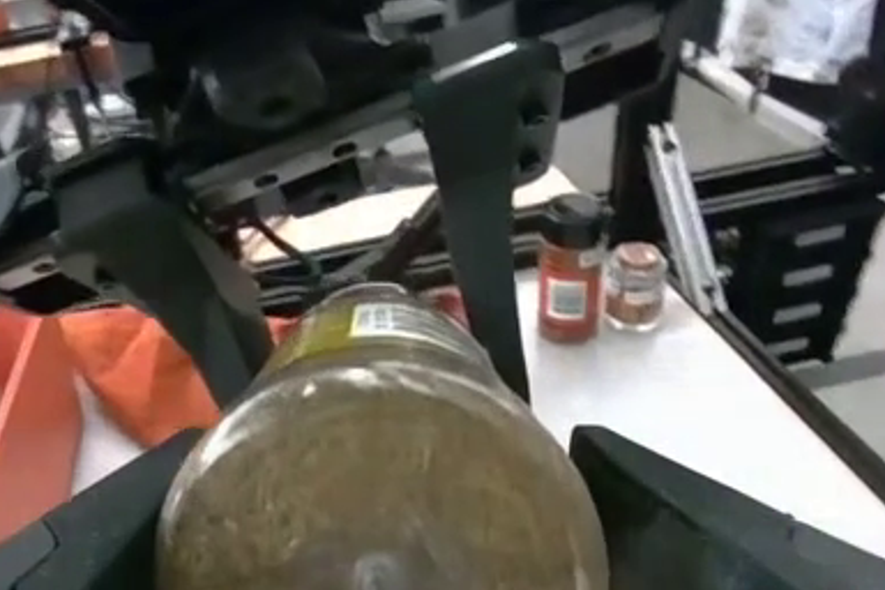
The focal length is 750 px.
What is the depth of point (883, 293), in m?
1.898
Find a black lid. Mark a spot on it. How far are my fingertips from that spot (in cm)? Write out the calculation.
Where the fingertips would meet: at (404, 465), depth: about 11.0 cm
Black lid: at (572, 222), depth: about 51.4 cm
Ahead = object depth - fingertip depth = 51.4 - 11.0 = 40.4 cm
Right of the fingertips: about 15.4 cm
Down from the fingertips: about -9.6 cm
Total distance = sqrt(ahead^2 + right^2 + down^2) = sqrt(40.4^2 + 15.4^2 + (-9.6)^2) = 44.3 cm
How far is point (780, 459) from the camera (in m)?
0.455
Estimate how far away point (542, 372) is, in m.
0.543
